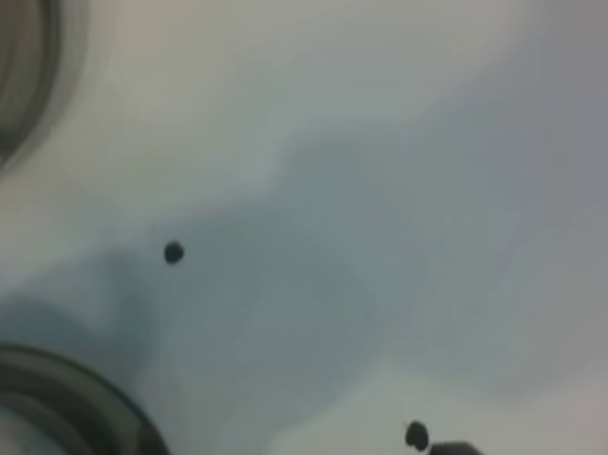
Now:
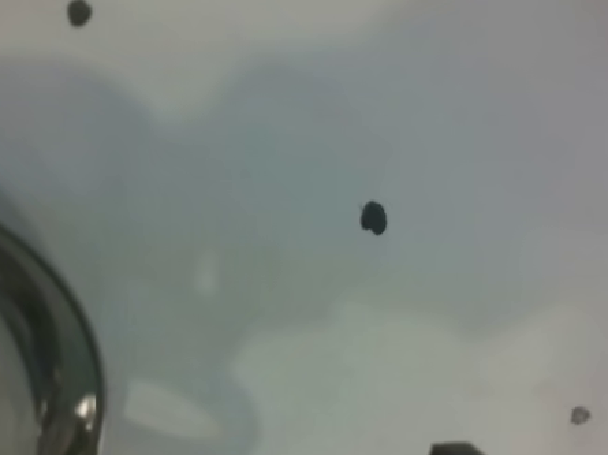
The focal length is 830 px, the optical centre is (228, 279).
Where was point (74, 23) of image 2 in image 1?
[168, 260]
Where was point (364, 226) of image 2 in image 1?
[408, 443]
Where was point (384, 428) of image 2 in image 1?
out of view
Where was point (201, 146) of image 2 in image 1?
[267, 366]
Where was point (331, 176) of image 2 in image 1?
[379, 398]
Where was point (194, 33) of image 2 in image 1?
[268, 273]
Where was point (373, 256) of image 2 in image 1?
out of view
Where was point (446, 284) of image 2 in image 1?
out of view
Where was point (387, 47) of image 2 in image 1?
[431, 293]
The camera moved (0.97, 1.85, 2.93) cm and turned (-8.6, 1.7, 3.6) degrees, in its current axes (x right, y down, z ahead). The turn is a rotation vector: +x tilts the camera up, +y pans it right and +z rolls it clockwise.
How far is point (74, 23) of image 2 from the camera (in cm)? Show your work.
In image 1: (168, 260)
Lens distortion: small
With the camera's turn undone = (168, 260) rotated by (8.6, -1.7, -3.6) degrees = (137, 139)
Parallax in y = 139 - 23 = 116 px
Pixels from centre = 139 - 279 = -140 px
Depth = (focal length × move down - pixels from centre × move ahead) / parallax = (830 × 1.85 - (-140) × 2.93) / 116 = (1535.5 - (-410.2)) / 116 = 1945.7 / 116 = 16.8 cm
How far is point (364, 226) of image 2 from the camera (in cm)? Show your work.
In image 1: (408, 443)
Lens distortion: small
With the camera's turn undone = (408, 443) rotated by (8.6, -1.7, -3.6) degrees = (385, 305)
Parallax in y = 305 - 226 = 79 px
Pixels from centre = 305 - 279 = 26 px
Depth = (focal length × move down - pixels from centre × move ahead) / parallax = (830 × 1.85 - 26 × 2.93) / 79 = (1535.5 - 76.18) / 79 = 1459.32 / 79 = 18.5 cm
